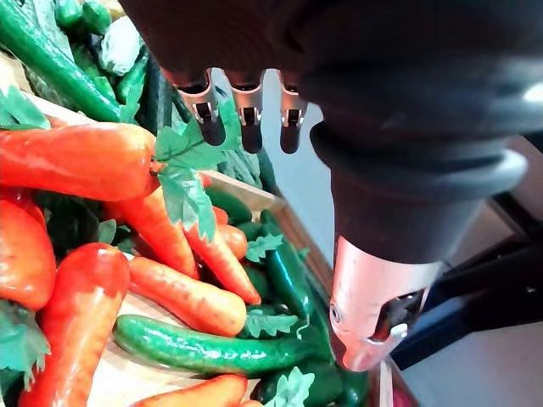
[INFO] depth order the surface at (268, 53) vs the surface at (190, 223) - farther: the surface at (190, 223)
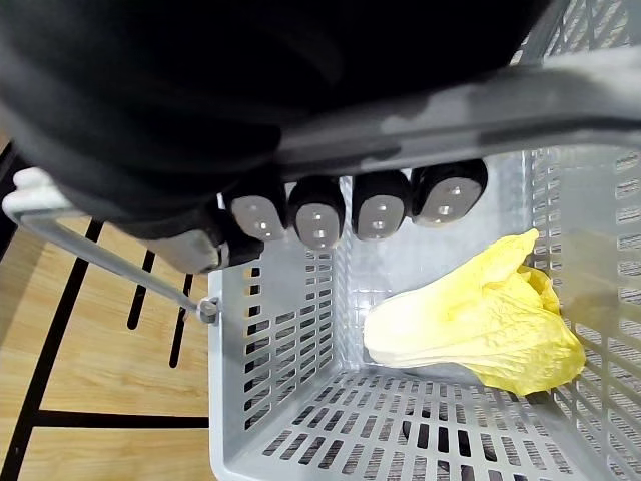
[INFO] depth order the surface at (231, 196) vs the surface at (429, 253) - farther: the surface at (429, 253)
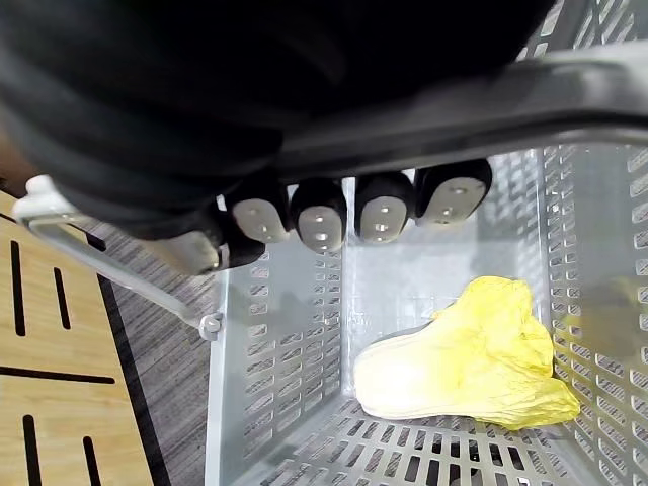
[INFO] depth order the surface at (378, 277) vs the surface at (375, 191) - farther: the surface at (378, 277)
